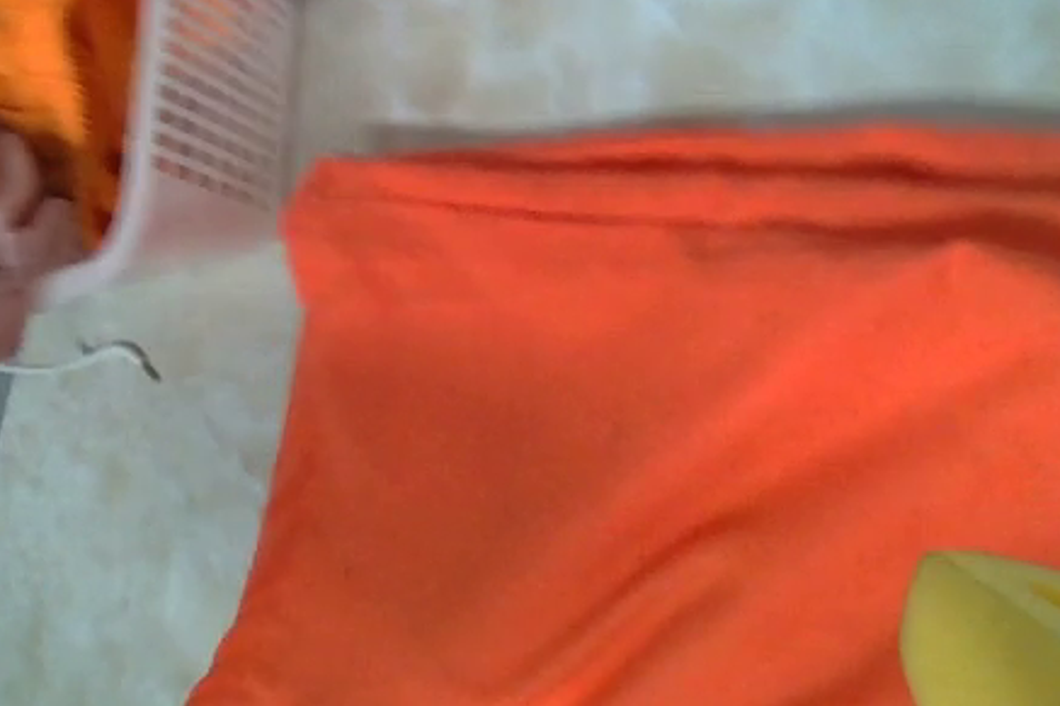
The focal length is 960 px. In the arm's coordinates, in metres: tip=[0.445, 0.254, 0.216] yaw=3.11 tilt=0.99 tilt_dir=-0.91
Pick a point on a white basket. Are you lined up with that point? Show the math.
White basket: at (202, 180)
Where the gripper would land if lowered straight down: (995, 530)
Gap right in the picture ~ -0.286 m
Gap up in the picture ~ 0.143 m
Picture right, in the arm's axes = (cos(yaw), sin(yaw)) = (cos(3.11), sin(3.11)) = (-1.000, 0.032)
Picture up, in the arm's axes = (-sin(yaw), cos(yaw)) = (-0.032, -1.000)
Move = gap right * picture right + gap up * picture up = -0.286 * (-1.000, 0.032) + 0.143 * (-0.032, -1.000) = (0.281, -0.152) m
Goal = tip + move = (0.445, 0.254) + (0.281, -0.152) = (0.726, 0.102) m
Distance to move = sqrt(0.281**2 + (-0.152)**2) = 0.319 m
Lined up (within 0.02 m)? 0.319 >= 0.02, so no
